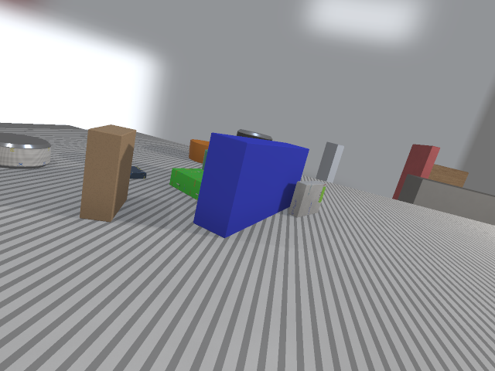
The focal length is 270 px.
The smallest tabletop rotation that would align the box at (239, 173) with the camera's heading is 26 deg.
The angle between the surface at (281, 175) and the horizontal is 90 deg.
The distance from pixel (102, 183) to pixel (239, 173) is 14.3 cm.
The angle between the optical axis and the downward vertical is 77 deg.
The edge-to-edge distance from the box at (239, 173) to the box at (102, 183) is 8.9 cm.
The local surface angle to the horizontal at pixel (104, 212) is 90 deg.
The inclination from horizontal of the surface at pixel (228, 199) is 90 deg.
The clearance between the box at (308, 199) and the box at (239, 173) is 1.2 cm.
